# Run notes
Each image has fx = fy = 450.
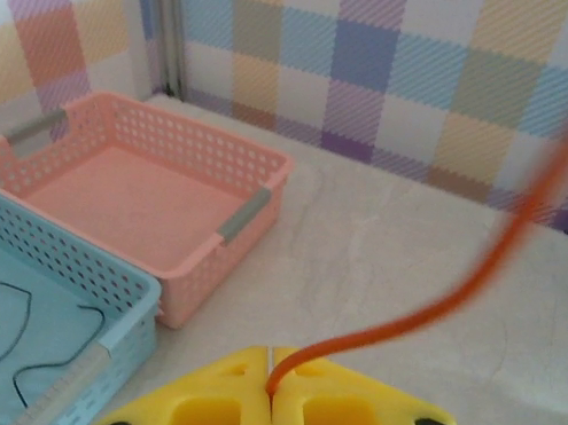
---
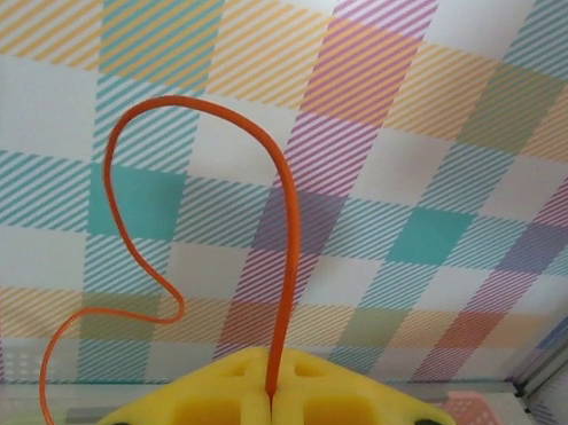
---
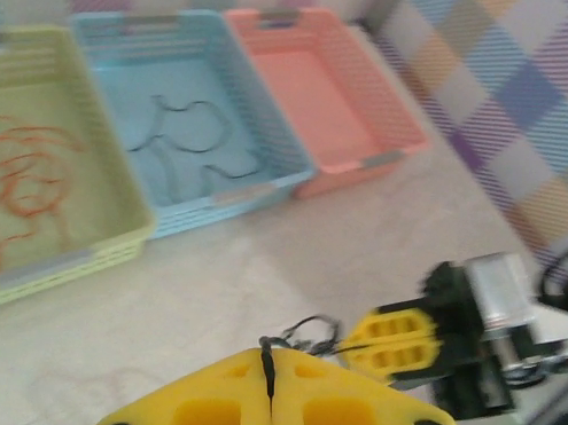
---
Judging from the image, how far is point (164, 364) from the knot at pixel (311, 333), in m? about 0.169 m
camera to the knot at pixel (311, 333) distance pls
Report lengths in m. about 0.523 m
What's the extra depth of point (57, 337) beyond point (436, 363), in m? about 0.133 m
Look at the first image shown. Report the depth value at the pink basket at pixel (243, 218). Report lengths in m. about 0.402 m
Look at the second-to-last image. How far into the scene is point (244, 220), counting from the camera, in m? about 0.483 m
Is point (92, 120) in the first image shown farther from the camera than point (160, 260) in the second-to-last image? yes
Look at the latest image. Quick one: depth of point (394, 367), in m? about 0.296 m
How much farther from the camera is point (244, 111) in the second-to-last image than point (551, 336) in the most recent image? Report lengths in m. 0.159 m
